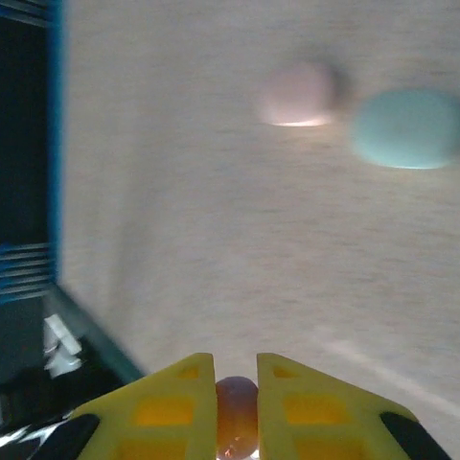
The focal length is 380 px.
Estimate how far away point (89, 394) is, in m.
0.540
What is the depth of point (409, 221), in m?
0.225
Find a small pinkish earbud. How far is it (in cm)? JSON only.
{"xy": [236, 422], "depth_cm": 8.4}
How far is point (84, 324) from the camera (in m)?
0.660
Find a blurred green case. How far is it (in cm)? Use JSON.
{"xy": [411, 127], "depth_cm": 19.6}
